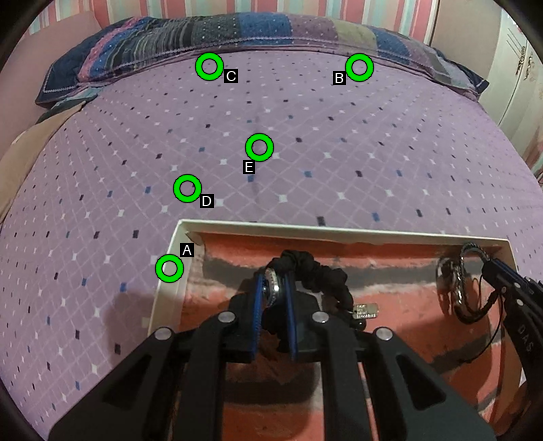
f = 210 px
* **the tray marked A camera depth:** 0.114 metres
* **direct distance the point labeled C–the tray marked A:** 0.521 metres
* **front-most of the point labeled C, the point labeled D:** the point labeled D
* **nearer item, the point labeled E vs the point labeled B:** the point labeled E
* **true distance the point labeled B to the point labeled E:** 0.499 metres
